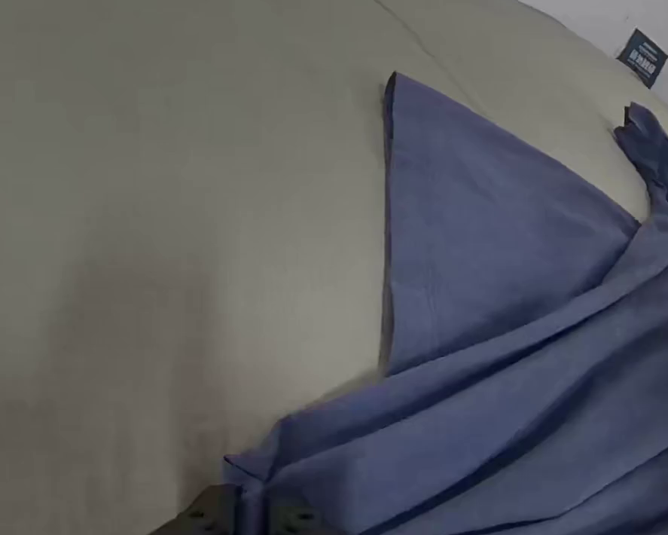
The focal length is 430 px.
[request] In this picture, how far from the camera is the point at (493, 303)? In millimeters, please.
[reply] About 186 millimeters from the camera.
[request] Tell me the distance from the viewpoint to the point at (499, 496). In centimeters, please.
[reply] Maybe 13.9 centimeters.
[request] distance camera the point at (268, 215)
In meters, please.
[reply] Depth: 0.160 meters.
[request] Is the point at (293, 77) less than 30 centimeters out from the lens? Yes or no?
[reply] yes
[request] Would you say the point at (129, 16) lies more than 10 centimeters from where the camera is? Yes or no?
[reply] yes
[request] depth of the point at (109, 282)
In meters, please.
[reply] 0.124 meters.
